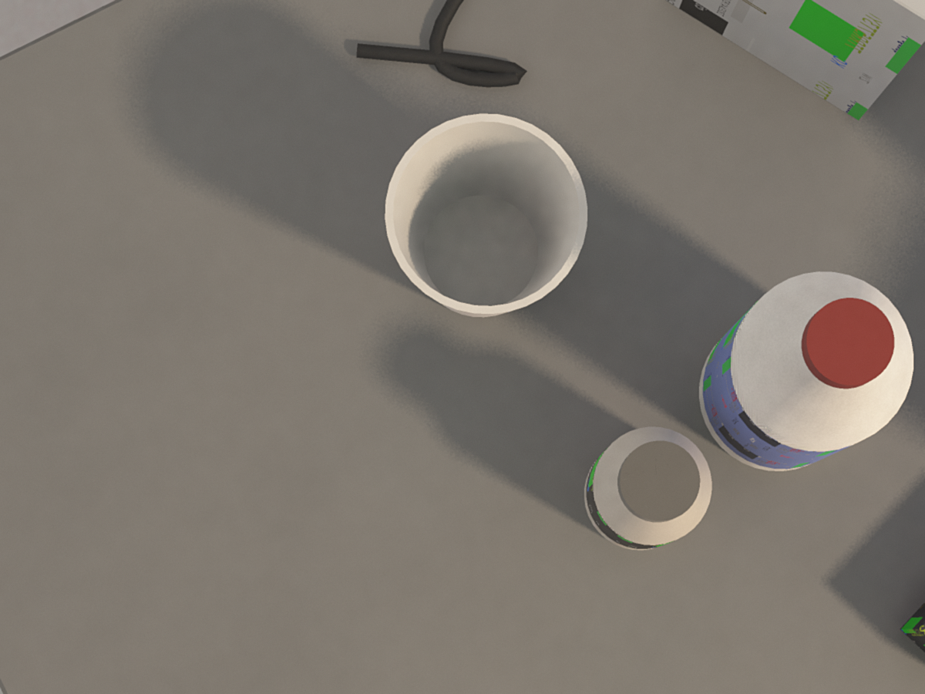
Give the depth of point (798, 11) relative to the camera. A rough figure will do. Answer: 102 centimetres.
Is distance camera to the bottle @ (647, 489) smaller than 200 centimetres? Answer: Yes.
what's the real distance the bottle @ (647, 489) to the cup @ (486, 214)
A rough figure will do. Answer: 16 centimetres.
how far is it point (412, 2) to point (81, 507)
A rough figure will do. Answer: 25 centimetres.
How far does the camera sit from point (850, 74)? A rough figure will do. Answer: 105 centimetres.
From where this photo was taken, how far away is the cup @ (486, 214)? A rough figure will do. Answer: 110 centimetres.
